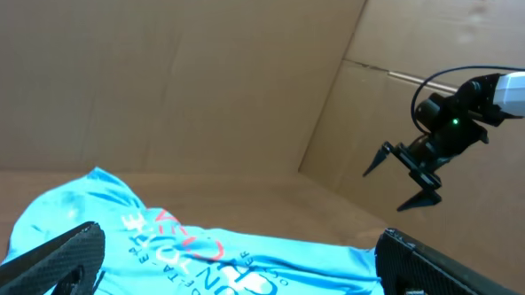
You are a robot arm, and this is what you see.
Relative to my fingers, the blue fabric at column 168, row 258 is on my left.
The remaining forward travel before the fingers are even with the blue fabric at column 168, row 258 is 24.2 cm.
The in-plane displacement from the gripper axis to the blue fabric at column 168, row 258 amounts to 11.2 cm to the left and 29.0 cm down.
